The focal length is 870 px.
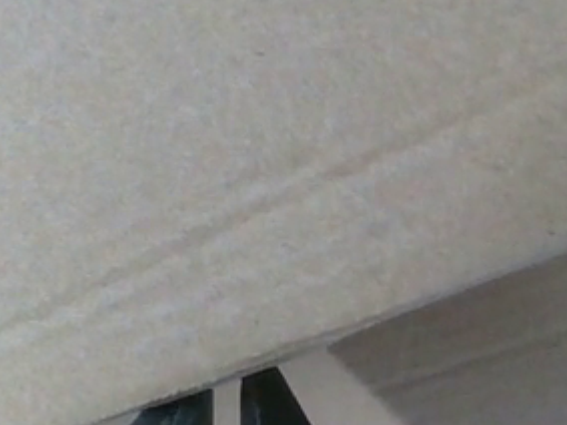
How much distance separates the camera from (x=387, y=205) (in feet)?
0.301

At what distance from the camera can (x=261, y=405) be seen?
11.4 centimetres

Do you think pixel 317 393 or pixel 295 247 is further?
pixel 317 393

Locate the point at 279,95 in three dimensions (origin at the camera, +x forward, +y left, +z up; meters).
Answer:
(0.094, 0.001, 0.012)

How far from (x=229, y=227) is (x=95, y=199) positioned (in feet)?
0.061

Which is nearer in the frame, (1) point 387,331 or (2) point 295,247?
(2) point 295,247

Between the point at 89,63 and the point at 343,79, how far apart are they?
0.104ft

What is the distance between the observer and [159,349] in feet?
0.354

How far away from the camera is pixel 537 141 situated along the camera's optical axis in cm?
8.4

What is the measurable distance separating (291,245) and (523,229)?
25mm

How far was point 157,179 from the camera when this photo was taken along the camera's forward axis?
0.103m

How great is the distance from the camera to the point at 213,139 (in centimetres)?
9.9

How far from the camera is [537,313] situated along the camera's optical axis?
0.503 feet

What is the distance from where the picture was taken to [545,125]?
0.274ft

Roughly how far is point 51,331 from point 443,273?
5.4cm

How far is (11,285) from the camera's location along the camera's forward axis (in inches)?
4.56

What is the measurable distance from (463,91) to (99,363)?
5.9 centimetres

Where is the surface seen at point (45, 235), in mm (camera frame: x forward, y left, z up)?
(112, 31, -3)

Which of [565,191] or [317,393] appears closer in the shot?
[565,191]

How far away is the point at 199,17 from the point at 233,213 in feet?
0.072

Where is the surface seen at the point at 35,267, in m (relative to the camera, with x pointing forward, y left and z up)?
(0.113, 0.033, -0.007)
